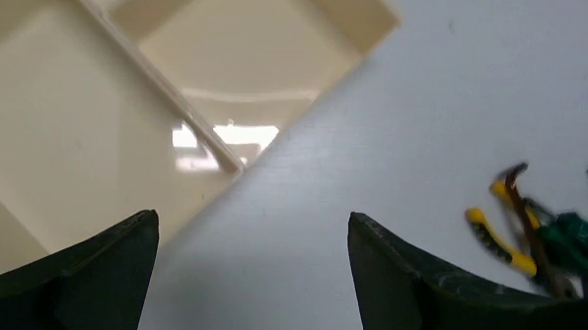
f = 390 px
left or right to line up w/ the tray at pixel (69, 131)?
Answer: Left.
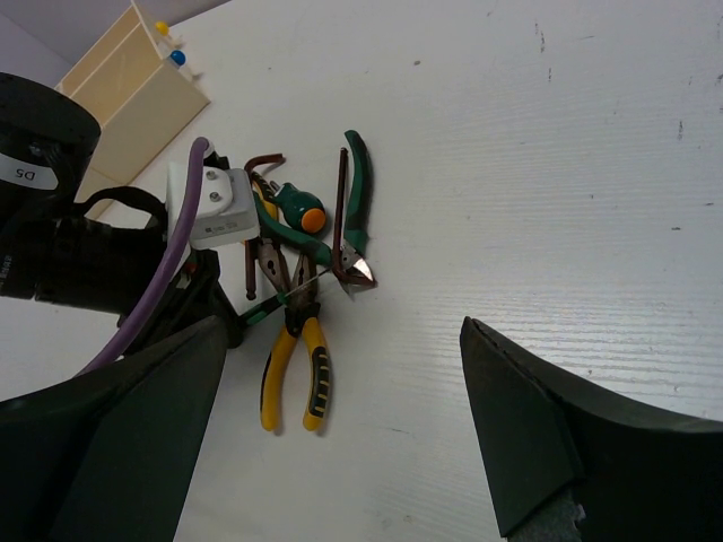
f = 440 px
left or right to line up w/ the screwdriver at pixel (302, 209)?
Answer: Left.
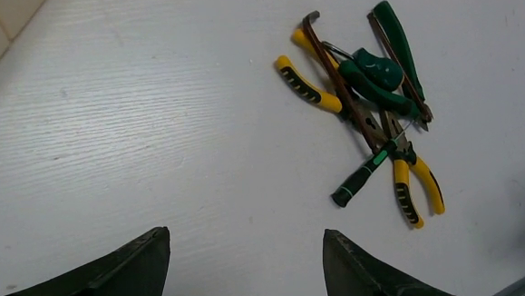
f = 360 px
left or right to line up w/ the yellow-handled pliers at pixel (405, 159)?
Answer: Right.
